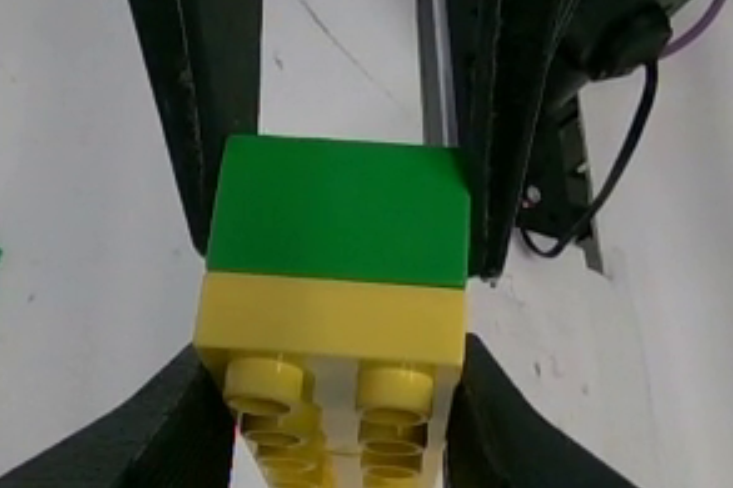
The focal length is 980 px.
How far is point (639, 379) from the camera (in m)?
0.559
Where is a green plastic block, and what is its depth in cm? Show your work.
Pixel: (308, 208)
Opposite edges: (216, 202), (468, 219)
Apparent size = sqrt((468 - 216)^2 + (219 - 202)^2) = 253 px
Actual size ≈ 3.1 cm
Distance = focal length * actual size / apparent size = 980 * 3.1 / 253 = 12.0 cm
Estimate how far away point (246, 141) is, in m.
0.122
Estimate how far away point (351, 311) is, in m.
0.115
